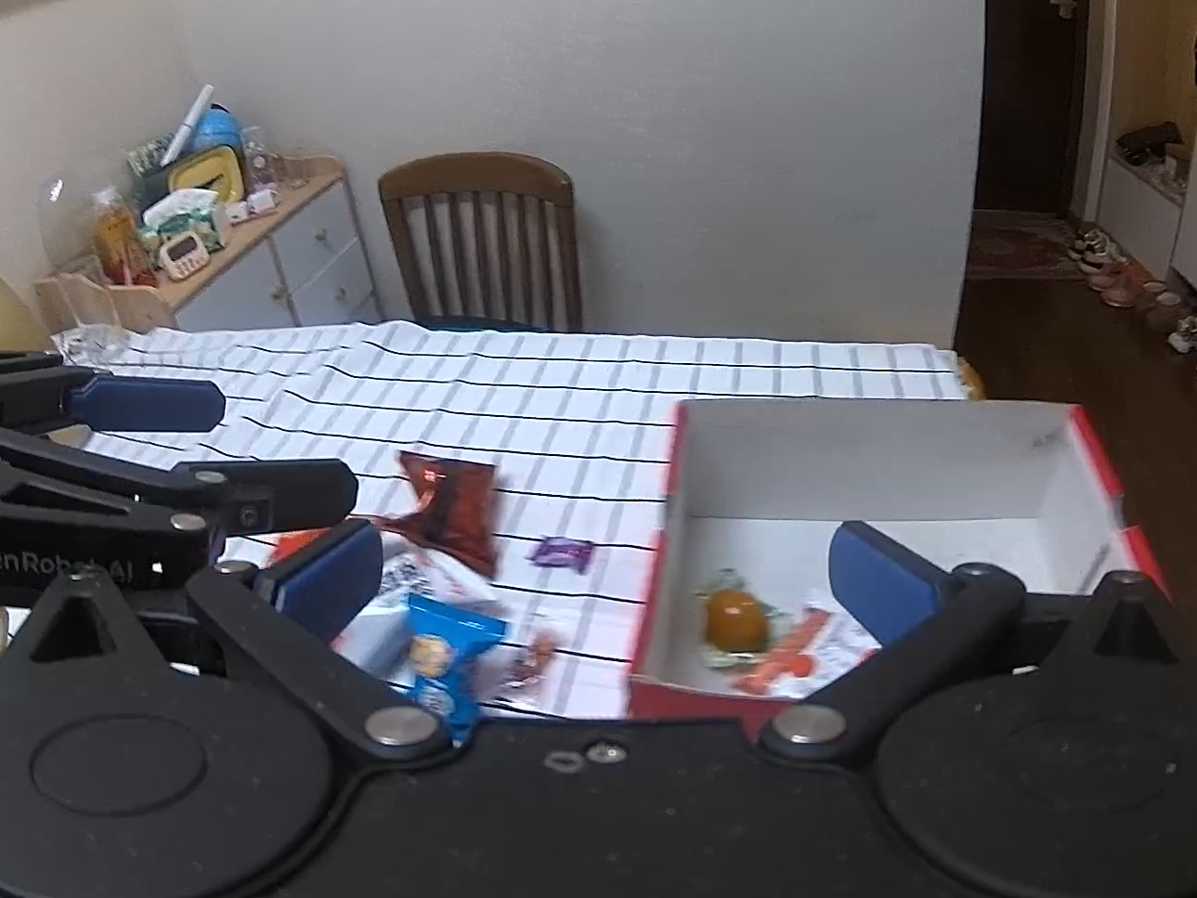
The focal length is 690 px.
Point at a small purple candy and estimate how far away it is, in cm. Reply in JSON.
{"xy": [561, 553], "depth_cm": 45.4}
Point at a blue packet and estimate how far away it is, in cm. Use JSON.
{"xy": [443, 648], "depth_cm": 34.8}
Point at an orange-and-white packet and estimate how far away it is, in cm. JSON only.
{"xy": [796, 653], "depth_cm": 34.4}
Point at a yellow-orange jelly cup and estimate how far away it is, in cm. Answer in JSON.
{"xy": [733, 618], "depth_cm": 36.8}
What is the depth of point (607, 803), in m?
0.047
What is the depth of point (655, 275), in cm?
134.4
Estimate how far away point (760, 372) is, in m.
0.615
